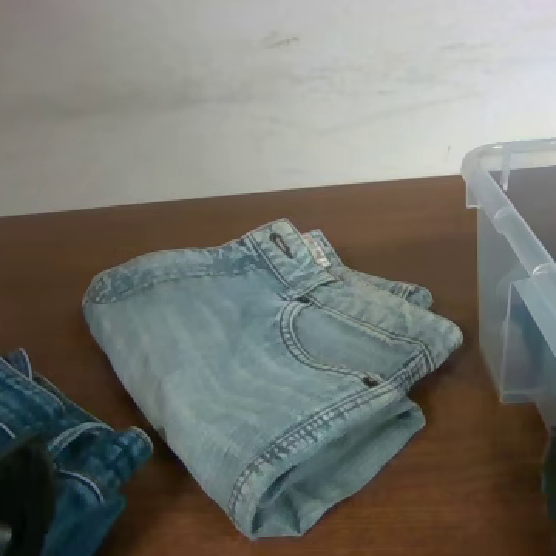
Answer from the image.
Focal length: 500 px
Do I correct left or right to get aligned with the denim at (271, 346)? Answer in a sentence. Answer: To center on the denim at (271, 346), the arm must translate left.
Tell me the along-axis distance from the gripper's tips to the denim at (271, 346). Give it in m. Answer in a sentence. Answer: In the pointing direction, the distance still to close between the jaws and the denim at (271, 346) is 0.209 meters.
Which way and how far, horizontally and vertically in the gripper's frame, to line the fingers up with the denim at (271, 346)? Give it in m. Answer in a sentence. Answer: Move the gripper 0.020 meters to the left and 0.115 meters down.
